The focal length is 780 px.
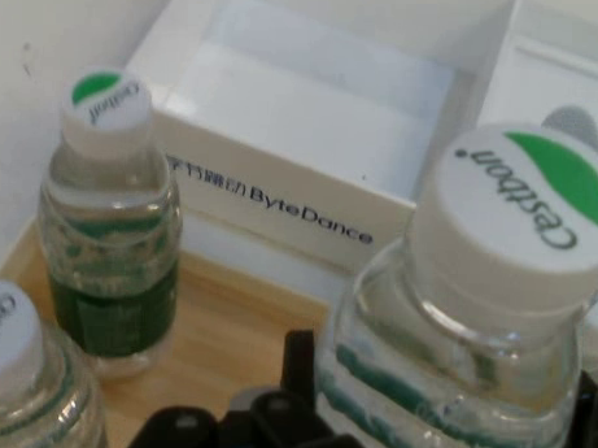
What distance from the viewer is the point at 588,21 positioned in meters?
0.504

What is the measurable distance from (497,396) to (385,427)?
0.075 feet

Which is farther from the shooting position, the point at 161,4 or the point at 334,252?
the point at 161,4

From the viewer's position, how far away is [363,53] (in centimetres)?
56.6

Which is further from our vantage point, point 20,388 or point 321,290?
point 321,290

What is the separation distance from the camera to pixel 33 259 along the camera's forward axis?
432mm

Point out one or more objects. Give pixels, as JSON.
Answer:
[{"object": "held bottle", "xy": [479, 336]}]

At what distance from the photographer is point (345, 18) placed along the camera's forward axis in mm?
565

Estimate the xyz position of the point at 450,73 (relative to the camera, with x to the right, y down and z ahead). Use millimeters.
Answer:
(108, -108, 568)

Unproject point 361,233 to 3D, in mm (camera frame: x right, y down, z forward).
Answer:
(34, 5, 433)

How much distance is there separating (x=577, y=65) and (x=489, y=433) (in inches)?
15.82

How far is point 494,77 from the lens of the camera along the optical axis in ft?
1.522

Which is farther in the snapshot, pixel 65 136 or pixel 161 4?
pixel 161 4

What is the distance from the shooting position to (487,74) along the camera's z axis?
0.497 m

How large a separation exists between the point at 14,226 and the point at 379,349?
0.346 m

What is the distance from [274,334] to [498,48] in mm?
223

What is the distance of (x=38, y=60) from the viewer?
0.516 meters

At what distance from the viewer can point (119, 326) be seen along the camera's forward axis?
0.351 m
